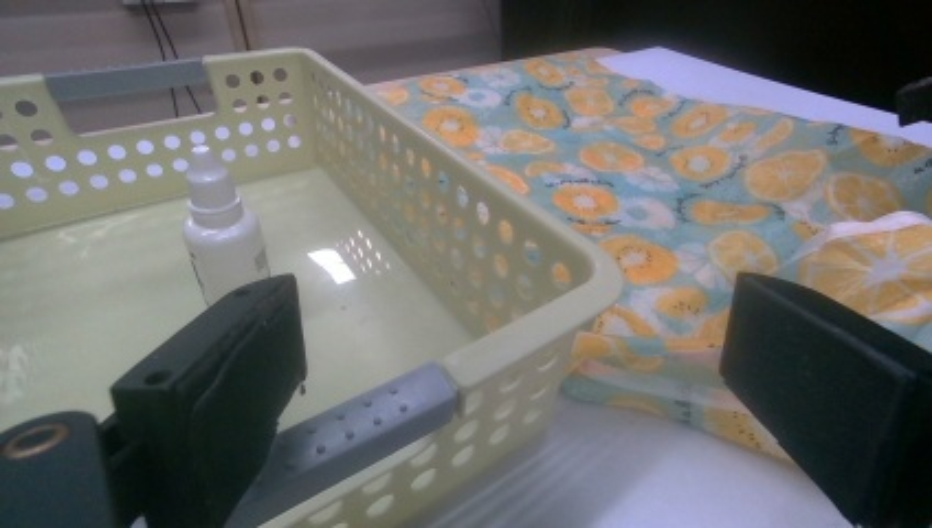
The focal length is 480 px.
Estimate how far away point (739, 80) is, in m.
0.56
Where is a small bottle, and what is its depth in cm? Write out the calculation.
Pixel: (223, 234)
Edges: (184, 232), (246, 209)
Size in the image = √((246 - 184)² + (232 - 209)²) = 66 px
True size ≈ 2.6 cm
Distance from the camera = focal length × true size / size in the image = 480 × 2.6 / 66 = 18.9 cm
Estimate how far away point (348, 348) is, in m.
0.22
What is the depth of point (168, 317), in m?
0.23
